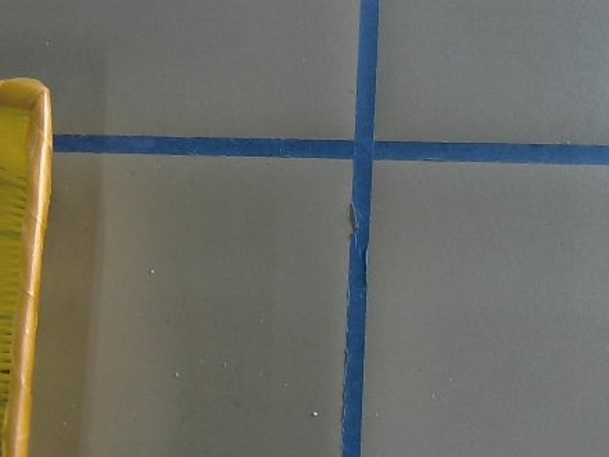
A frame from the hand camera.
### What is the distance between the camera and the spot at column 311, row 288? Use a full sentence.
In this image, the depth of the spot at column 311, row 288 is roughly 342 mm.

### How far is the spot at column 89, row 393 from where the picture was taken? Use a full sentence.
In camera coordinates, the spot at column 89, row 393 has a depth of 358 mm.

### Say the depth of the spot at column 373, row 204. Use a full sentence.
Looking through the camera, the spot at column 373, row 204 is about 338 mm away.

